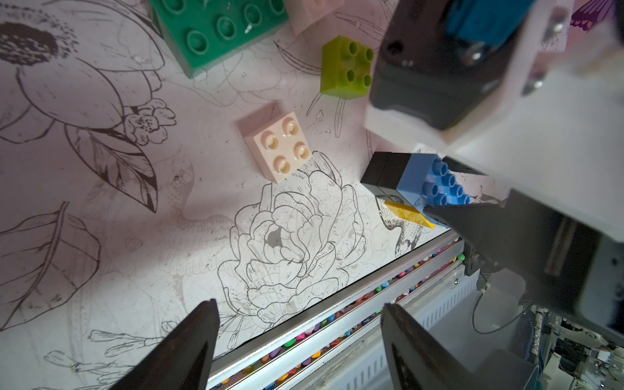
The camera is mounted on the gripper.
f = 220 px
(1) Drawing a vertical divider line midway between the square lime brick at (347,56) and the long dark green plastic brick at (206,29), which side of it is the long dark green plastic brick at (206,29) on, left or right?
Solution: Left.
(2) If the wrist camera were aimed at the square lime brick at (347,56), which way should it pan to aim at the long dark green plastic brick at (206,29), left or right?
Solution: Left.
